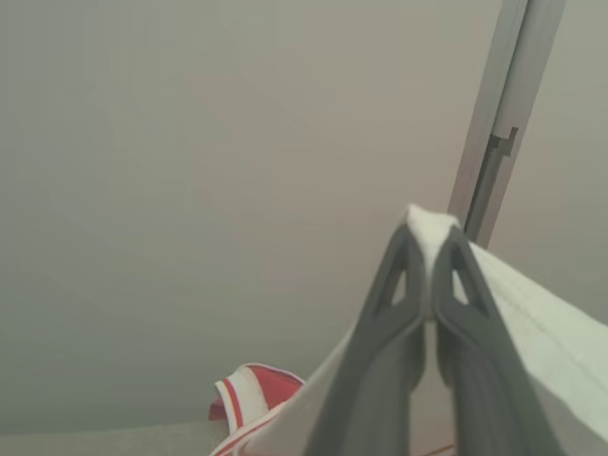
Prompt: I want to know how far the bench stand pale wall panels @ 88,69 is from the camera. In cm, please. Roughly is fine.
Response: 44 cm

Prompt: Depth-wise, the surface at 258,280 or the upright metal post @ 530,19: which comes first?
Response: the upright metal post @ 530,19

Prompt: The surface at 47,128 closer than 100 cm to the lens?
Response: yes

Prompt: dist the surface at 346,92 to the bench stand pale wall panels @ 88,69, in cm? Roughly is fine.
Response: 21 cm

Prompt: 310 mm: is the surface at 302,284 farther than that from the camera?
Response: yes

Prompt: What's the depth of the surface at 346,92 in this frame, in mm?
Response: 473 mm

